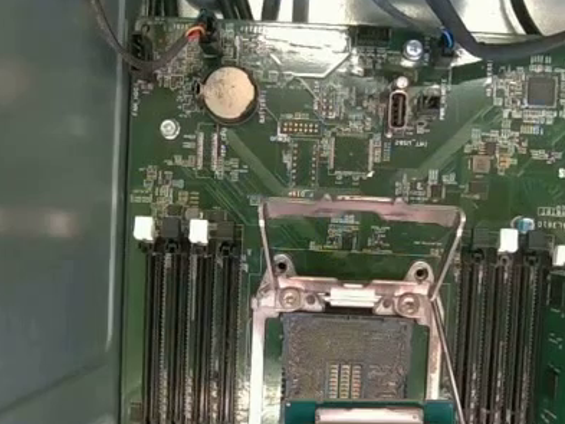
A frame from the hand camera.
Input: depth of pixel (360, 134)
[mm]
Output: approximately 229 millimetres
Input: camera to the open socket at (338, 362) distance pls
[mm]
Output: approximately 223 millimetres
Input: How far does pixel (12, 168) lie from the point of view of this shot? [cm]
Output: approximately 16.2 centimetres
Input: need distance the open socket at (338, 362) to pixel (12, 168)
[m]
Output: approximately 0.134 metres
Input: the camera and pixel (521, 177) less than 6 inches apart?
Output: no
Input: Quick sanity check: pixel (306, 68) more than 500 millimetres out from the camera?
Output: no
